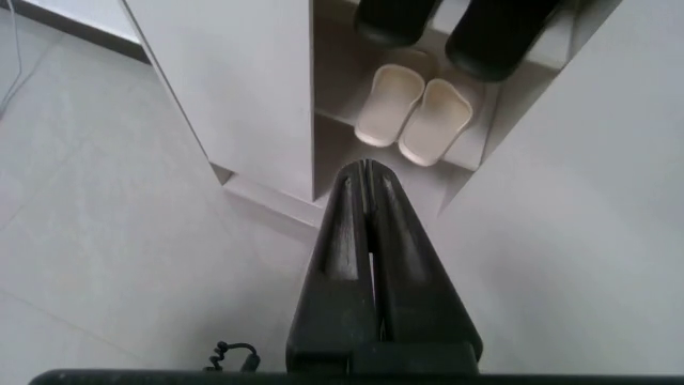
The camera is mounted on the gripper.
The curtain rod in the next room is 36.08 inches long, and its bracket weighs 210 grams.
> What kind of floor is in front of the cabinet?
A pale, tiled-looking floor
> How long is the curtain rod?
36.08 inches
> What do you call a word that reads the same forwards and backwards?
A palindrome
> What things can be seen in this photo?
A white cabinet with pale slippers and dark footwear on its shelves, a black gripper, a coiled black cord and a light floor.
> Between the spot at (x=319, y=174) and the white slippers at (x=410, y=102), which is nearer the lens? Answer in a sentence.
Between the white slippers at (x=410, y=102) and the spot at (x=319, y=174), the one closer to the camera is the white slippers at (x=410, y=102).
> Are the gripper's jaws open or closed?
Closed, or nearly so
